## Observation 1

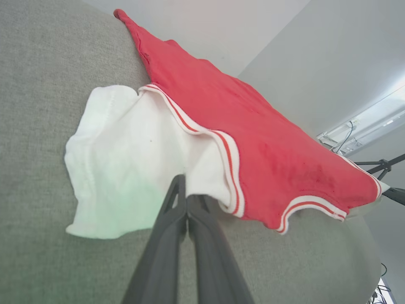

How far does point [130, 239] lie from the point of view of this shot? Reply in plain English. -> It's 5.8 inches away.
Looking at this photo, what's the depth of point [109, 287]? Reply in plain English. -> 5.2 inches.
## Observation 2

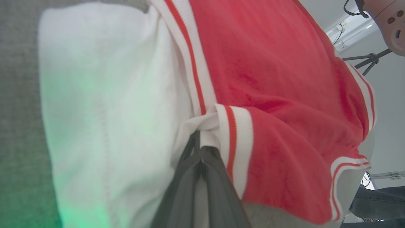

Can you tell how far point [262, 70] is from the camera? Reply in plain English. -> Approximately 6.5 inches.
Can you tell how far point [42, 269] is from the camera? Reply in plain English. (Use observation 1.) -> 4.5 inches or so.
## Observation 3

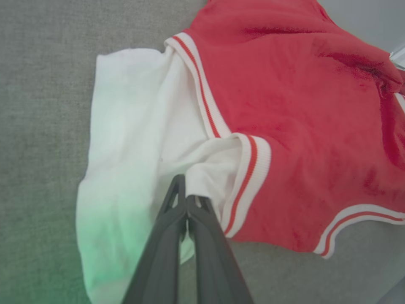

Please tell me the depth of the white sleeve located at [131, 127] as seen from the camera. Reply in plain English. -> It's about 5.0 inches away.
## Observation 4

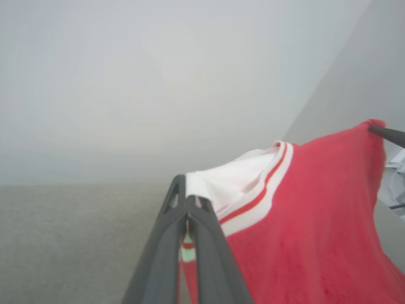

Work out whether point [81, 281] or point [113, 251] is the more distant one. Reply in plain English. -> Point [113, 251] is further.
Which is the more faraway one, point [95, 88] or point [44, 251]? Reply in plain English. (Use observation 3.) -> Point [95, 88], I'd say.
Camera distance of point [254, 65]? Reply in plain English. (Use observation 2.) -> 6.4 inches, roughly.
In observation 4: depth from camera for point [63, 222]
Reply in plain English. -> 10.1 inches.
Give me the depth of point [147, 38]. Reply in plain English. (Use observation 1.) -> 12.0 inches or so.
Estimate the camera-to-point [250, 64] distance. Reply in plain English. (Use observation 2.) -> 6.4 inches.
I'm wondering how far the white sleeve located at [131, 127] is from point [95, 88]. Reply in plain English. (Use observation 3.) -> About 1.3 inches.
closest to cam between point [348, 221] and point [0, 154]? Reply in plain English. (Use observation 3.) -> Pretty sure it's point [0, 154].
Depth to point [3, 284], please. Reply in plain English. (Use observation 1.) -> 3.9 inches.
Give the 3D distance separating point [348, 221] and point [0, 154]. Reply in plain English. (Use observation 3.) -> Approximately 10.5 inches.
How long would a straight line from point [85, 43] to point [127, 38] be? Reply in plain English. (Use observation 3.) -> I get 1.2 inches.
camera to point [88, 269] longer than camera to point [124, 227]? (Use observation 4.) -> Nope
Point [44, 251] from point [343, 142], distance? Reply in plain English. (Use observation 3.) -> Best guess: 9.9 inches.
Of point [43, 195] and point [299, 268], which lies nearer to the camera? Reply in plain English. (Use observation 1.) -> point [43, 195]
